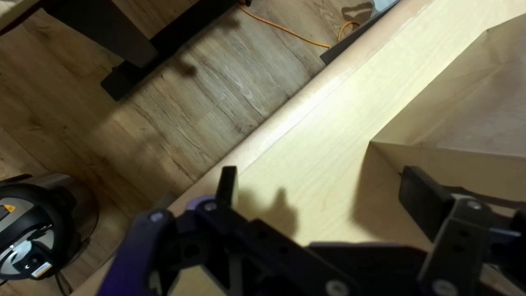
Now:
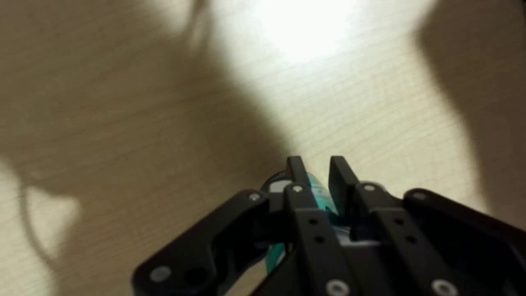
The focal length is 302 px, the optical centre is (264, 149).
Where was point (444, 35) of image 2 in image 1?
[366, 213]
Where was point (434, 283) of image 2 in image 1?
on the gripper
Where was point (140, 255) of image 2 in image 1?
out of view
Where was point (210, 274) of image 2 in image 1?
on the gripper
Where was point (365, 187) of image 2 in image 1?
on the gripper
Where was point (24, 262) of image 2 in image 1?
out of view
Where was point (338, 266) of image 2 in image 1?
on the gripper
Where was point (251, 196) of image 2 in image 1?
on the gripper
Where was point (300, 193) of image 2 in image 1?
on the gripper
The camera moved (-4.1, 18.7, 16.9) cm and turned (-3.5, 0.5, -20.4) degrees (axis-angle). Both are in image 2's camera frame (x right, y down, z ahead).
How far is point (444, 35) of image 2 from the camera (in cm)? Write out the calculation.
Match in image 1: (366, 213)
Lens distortion: small
Corrected for the turn = (366, 213) rotated by (3.5, -0.5, 20.4) degrees = (337, 225)
Shift in y = 225 - 35 = 190 px
Pixels from centre = 225 - 149 = 76 px
Depth = (focal length · move down - pixels from centre · move ahead) / shift = (302 · 18.7 - 76 · 16.9) / 190 = (5647.4 - 1284.4) / 190 = 4363 / 190 = 23.0 cm
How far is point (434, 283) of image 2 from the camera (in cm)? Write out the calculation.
Match in image 1: it moves with the camera, so can't triangulate
Depth ≈ 7.1 cm
